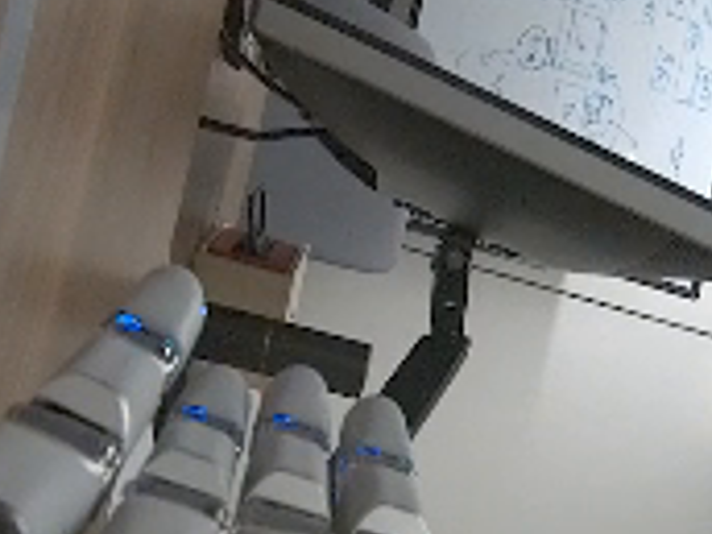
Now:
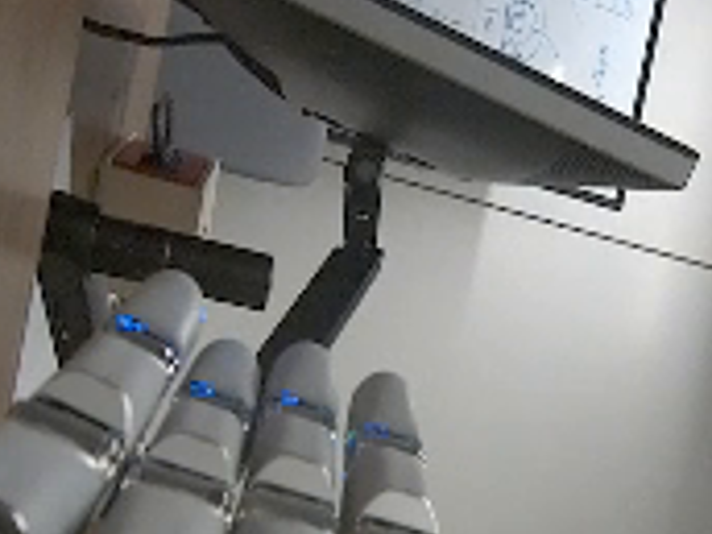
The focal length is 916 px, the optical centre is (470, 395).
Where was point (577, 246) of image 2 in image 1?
[651, 335]
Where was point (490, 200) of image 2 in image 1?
[562, 287]
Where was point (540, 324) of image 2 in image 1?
[613, 413]
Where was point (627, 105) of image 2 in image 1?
[703, 188]
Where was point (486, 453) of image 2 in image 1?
out of view
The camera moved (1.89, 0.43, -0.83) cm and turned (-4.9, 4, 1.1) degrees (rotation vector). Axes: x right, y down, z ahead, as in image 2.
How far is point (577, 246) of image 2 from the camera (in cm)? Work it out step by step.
Match in image 1: (651, 335)
Lens distortion: small, but non-square pixels can throw off triangulation
Depth by eye: about 232.8 cm
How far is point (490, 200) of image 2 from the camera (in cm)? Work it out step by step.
Match in image 1: (562, 287)
Lens distortion: small, but non-square pixels can throw off triangulation
Depth by eye: about 227.8 cm
